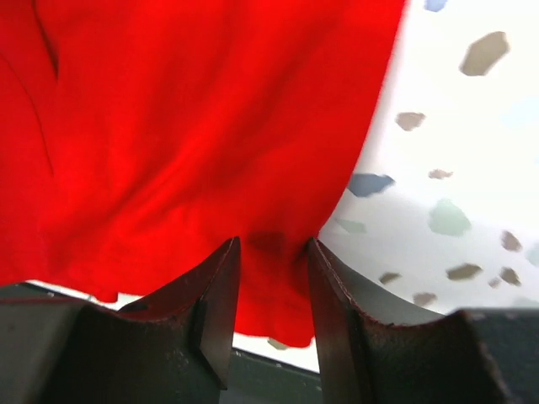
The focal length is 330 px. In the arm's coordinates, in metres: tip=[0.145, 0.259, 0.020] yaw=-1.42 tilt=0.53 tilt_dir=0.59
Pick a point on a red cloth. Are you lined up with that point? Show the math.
Red cloth: pixel (171, 128)
Where the gripper would land: (277, 238)
Error right in the picture ≈ -0.047 m
Error up in the picture ≈ 0.051 m
Picture right, in the arm's axes = (cos(yaw), sin(yaw)) = (cos(-1.42), sin(-1.42)) = (0.150, -0.989)
Picture up, in the arm's axes = (-sin(yaw), cos(yaw)) = (0.989, 0.150)
Move = error right × picture right + error up × picture up = -0.047 × (0.150, -0.989) + 0.051 × (0.989, 0.150) = (0.043, 0.054) m
New position = tip + move = (0.145, 0.259) + (0.043, 0.054) = (0.188, 0.313) m
Length of the move = √(0.043² + 0.054²) = 0.069 m
Lined up (within 0.02 m)? 0.069 ≥ 0.02, so no
